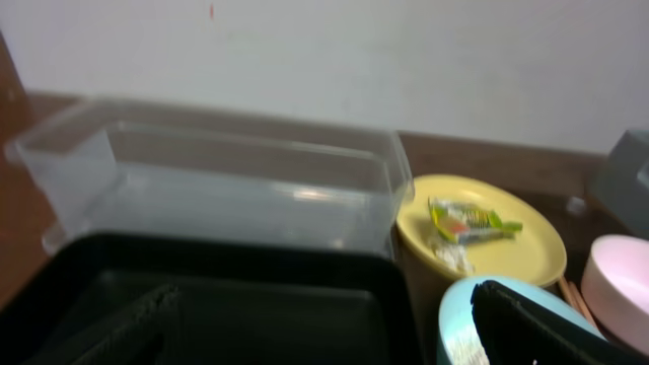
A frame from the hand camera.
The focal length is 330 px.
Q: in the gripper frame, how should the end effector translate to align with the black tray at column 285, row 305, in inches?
Left by 1.3 inches and down by 5.5 inches.

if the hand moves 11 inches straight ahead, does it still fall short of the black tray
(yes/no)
No.

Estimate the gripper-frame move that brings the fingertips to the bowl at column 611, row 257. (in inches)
Right by 11.1 inches, down by 5.3 inches and forward by 7.4 inches.

